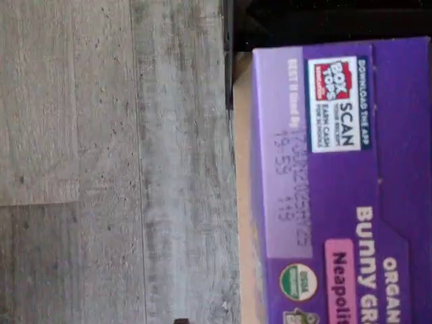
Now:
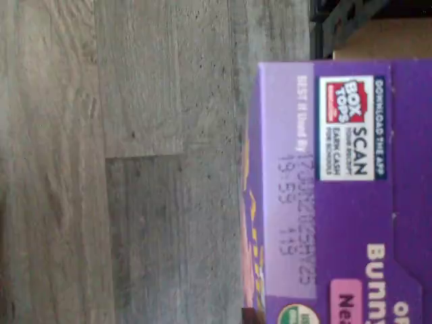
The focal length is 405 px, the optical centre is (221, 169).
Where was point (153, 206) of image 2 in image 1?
[43, 263]
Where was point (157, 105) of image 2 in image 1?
[50, 145]
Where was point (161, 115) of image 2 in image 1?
[54, 156]
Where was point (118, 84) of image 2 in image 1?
[6, 122]
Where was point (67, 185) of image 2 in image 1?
out of view
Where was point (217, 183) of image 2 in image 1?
[119, 236]
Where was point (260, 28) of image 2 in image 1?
[169, 59]
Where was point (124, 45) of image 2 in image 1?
[14, 78]
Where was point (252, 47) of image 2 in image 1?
[159, 79]
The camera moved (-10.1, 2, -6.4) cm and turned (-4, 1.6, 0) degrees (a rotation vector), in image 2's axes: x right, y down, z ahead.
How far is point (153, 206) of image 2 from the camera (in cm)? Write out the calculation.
Same point in image 1: (43, 263)
Lens distortion: small
With the camera's turn undone = (43, 263) rotated by (4, -1.6, 0) degrees = (32, 235)
Disparity in x = 32 − 153 = -121 px
Pixels from centre = 32 − 221 = -189 px
Depth = (focal length × move right − pixels from centre × move ahead) / disparity = (405 × (-10.1) − (-189) × (-6.4)) / (-121) = (-4090.5 − 1209.6) / (-121) = -5300.1 / (-121) = 43.8 cm
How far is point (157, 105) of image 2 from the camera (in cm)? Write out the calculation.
Same point in image 1: (50, 145)
Lens distortion: small
With the camera's turn undone = (50, 145) rotated by (4, -1.6, 0) degrees = (35, 116)
Disparity in x = 35 − 157 = -122 px
Pixels from centre = 35 − 221 = -186 px
Depth = (focal length × move right − pixels from centre × move ahead) / disparity = (405 × (-10.1) − (-186) × (-6.4)) / (-122) = (-4090.5 − 1190.4) / (-122) = -5280.9 / (-122) = 43.3 cm
